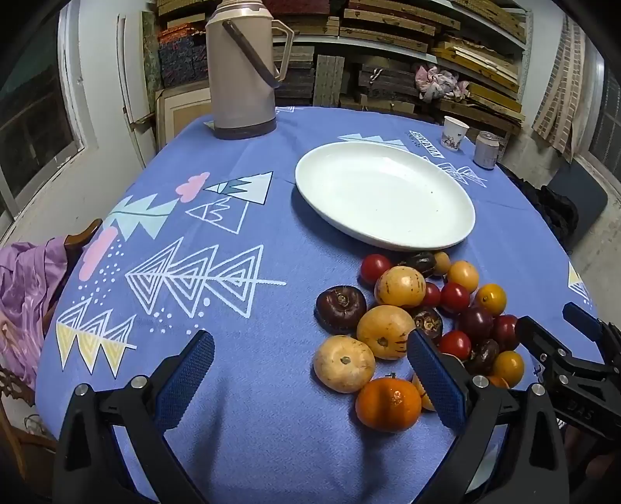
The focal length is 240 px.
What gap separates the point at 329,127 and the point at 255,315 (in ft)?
1.640

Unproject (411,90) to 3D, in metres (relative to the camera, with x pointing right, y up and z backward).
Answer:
(0.617, 1.068, -1.078)

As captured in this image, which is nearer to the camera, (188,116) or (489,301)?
(489,301)

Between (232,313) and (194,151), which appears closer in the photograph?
(232,313)

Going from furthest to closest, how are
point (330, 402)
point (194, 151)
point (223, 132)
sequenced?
point (223, 132)
point (194, 151)
point (330, 402)

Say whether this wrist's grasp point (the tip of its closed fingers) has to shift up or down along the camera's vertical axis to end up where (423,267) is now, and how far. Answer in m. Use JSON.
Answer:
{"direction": "up", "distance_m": 0.032}

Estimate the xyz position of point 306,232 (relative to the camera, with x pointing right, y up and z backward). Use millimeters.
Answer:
(-6, 36, -274)

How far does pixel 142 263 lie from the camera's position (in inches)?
9.19

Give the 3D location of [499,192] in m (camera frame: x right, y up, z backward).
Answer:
(0.417, 0.160, -0.388)

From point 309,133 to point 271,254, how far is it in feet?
1.212

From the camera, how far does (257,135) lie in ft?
1.567

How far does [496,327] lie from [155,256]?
14.79 inches

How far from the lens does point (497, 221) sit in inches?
12.48

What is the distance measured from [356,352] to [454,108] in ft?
5.162

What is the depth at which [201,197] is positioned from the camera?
31.8 cm

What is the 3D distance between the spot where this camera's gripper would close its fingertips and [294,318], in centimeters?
7.5

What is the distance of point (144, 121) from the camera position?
1038 millimetres

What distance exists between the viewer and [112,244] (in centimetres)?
24.6

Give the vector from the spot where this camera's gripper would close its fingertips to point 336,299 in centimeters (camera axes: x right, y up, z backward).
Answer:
(2.1, 0.6, -6.6)

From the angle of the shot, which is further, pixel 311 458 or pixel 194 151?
pixel 194 151

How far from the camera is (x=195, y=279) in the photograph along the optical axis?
0.737 ft

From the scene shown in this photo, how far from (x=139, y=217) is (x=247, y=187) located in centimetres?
17.6

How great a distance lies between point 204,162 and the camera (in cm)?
39.1

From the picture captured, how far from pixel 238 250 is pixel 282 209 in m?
0.085

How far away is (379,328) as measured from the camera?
0.542 ft

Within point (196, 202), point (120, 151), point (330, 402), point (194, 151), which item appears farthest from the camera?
point (120, 151)

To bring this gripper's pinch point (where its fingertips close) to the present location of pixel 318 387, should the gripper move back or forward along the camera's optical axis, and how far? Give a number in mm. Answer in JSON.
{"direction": "forward", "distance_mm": 35}
